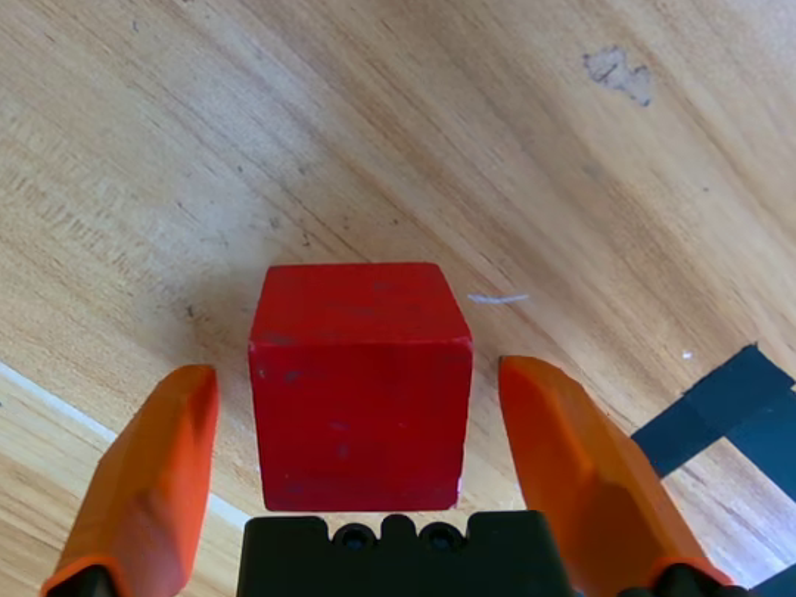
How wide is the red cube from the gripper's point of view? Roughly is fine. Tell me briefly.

About 4 cm across.

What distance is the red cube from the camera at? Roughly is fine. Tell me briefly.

About 10 cm.

